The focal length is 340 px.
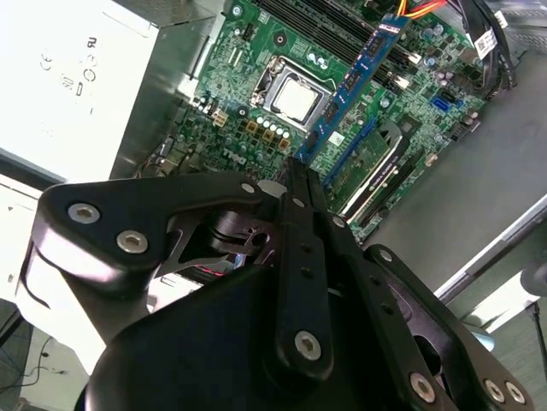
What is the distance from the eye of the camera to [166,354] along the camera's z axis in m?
0.059

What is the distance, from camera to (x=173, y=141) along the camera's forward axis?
35.2cm

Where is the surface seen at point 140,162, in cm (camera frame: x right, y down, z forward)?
(-11.4, -3.5, 29.3)

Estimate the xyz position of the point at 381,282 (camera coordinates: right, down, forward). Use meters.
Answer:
(0.031, 0.023, 0.097)

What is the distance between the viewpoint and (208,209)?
10.4 cm

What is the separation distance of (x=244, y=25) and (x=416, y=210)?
0.778ft

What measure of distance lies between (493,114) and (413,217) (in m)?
0.115

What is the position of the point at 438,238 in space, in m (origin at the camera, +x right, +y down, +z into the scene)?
(0.138, 0.030, 0.280)

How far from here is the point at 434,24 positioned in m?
0.283

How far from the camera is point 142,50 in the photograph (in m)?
0.175

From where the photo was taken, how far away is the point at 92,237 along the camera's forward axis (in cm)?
7.1

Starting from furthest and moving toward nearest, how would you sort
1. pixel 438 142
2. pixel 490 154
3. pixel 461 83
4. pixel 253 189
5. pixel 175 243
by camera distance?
1. pixel 438 142
2. pixel 461 83
3. pixel 490 154
4. pixel 253 189
5. pixel 175 243

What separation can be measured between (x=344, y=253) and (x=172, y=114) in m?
0.271

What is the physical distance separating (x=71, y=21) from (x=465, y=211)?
291 mm

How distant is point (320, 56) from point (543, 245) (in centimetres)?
22.0

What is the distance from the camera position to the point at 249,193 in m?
0.119

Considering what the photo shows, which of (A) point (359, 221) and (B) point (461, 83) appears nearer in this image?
(B) point (461, 83)

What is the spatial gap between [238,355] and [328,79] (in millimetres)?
286

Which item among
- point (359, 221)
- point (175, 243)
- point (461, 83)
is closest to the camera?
point (175, 243)

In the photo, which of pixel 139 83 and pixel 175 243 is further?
pixel 139 83

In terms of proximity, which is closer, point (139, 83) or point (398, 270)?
point (398, 270)

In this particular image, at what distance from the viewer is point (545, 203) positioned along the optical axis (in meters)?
0.198

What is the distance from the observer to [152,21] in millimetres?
169
